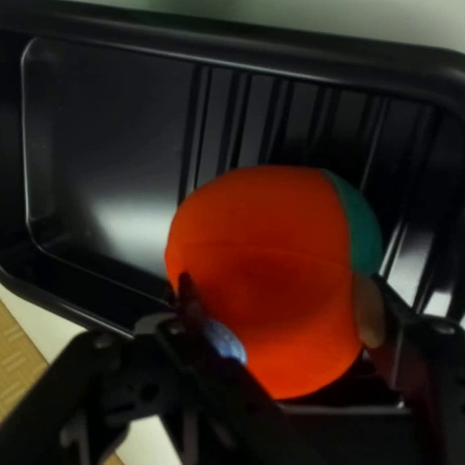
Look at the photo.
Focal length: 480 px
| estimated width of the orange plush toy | 0.071m. |
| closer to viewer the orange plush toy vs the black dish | The orange plush toy. |
